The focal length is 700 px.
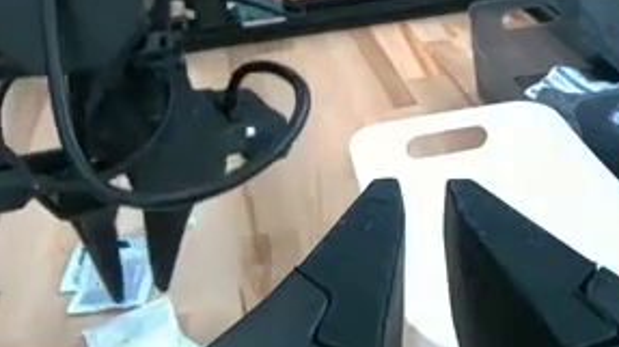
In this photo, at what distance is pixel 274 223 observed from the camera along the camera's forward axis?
0.512 metres

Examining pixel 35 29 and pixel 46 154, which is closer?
pixel 35 29

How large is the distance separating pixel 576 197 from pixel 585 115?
0.287 feet

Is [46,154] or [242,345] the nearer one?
[242,345]

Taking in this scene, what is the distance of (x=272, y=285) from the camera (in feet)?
1.507

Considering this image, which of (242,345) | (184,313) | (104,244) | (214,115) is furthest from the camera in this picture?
(184,313)

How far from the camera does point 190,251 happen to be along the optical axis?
1.637 ft

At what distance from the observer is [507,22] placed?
62.7cm

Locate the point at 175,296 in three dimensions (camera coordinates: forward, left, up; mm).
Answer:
(464, 83, -77)

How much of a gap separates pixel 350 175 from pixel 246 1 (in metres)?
0.355

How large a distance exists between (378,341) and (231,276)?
1.360ft

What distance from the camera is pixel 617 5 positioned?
60.3cm

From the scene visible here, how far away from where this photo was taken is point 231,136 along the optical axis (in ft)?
1.146

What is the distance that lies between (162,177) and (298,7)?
526 millimetres

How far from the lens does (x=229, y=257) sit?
1.596 feet

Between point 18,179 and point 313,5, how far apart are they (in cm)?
54.8

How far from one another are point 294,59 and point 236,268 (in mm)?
324

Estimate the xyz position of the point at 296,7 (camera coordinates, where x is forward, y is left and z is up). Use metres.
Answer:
(0.823, 0.015, 0.198)

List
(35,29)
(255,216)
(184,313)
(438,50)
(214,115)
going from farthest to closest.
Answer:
1. (438,50)
2. (255,216)
3. (184,313)
4. (214,115)
5. (35,29)

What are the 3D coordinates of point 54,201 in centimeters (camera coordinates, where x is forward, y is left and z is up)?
(36.1, 12.5, -1.3)

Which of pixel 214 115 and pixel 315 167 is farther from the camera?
pixel 315 167

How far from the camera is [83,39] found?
0.286 m

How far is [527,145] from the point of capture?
0.440 m
